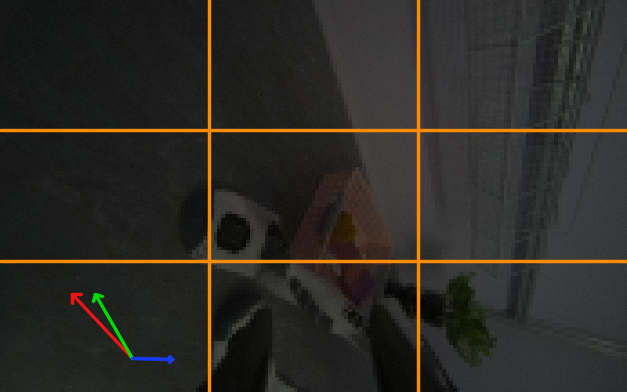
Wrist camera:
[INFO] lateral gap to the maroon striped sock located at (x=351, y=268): 8.1 centimeters right.
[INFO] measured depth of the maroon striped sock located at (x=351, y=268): 50.8 centimeters.
